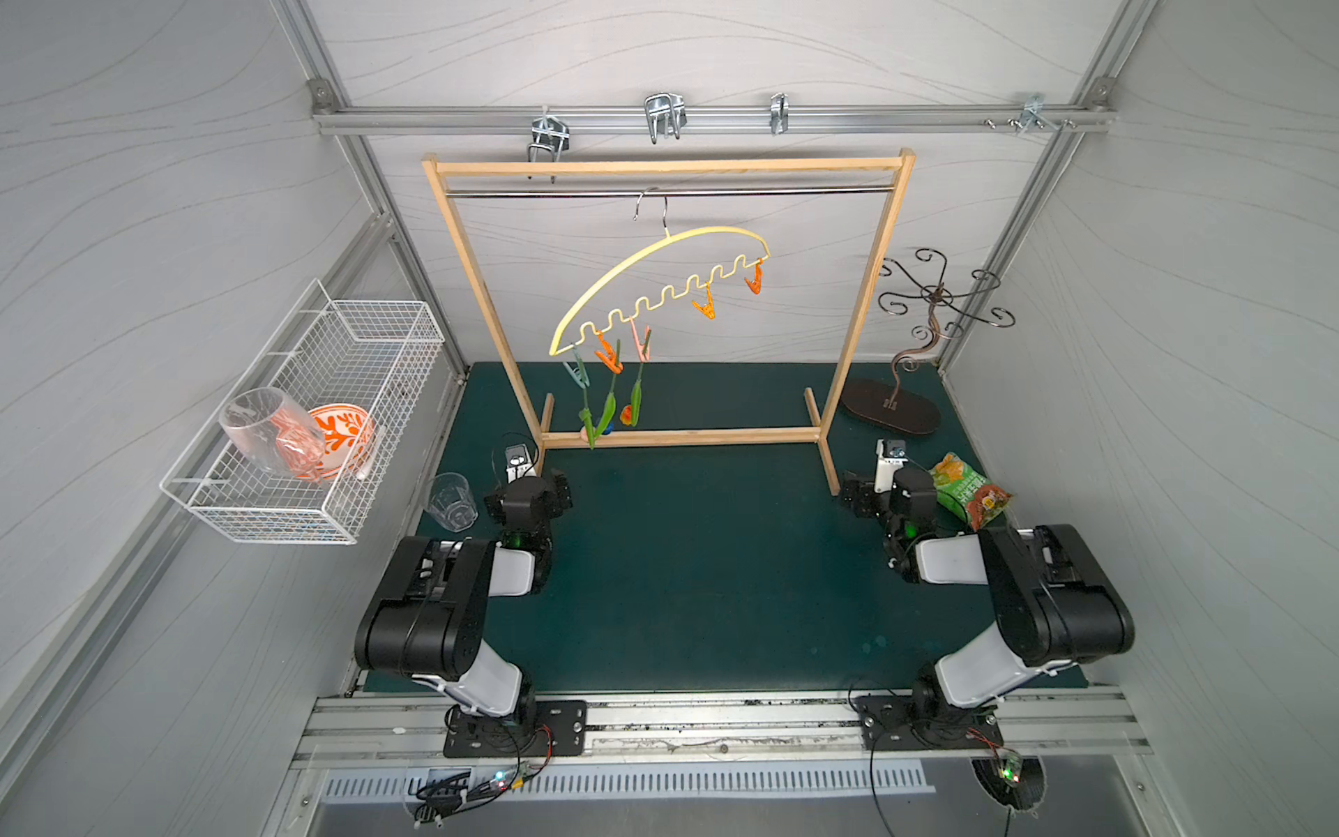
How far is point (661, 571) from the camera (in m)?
0.91
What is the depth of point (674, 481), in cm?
103.0
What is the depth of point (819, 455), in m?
1.08
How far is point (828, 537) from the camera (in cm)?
102.8
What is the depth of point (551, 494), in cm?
86.8
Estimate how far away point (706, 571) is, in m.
0.90
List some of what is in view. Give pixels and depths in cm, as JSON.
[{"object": "clear drinking glass", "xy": [451, 503], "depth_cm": 97.1}]
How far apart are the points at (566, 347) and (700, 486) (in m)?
0.41
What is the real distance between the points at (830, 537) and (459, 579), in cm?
74.6
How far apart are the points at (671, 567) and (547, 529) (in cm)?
23.9
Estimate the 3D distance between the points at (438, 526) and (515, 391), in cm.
29.6
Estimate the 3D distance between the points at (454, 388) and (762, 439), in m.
0.77
